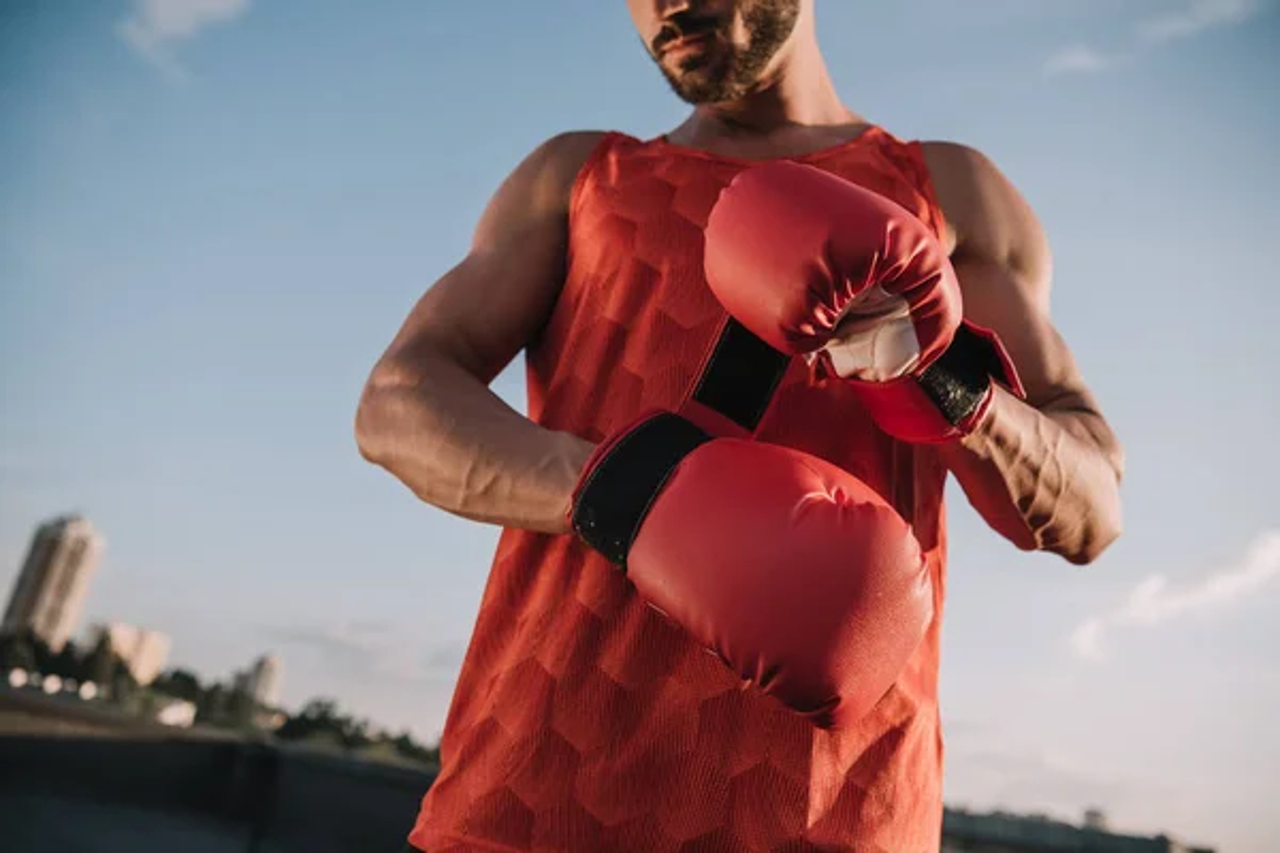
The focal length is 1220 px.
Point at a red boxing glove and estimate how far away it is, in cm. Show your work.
Position in the image: (764, 559)
Endpoints: (598, 453), (909, 657)
Size in the image = sqrt((909 - 598)^2 + (657 - 453)^2) = 372 px
True size ≈ 26.0 cm
Distance = focal length * true size / size in the image = 1220 * 26.0 / 372 = 85.3 cm
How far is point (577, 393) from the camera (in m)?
1.151
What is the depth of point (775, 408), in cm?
107.8
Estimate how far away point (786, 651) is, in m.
0.823
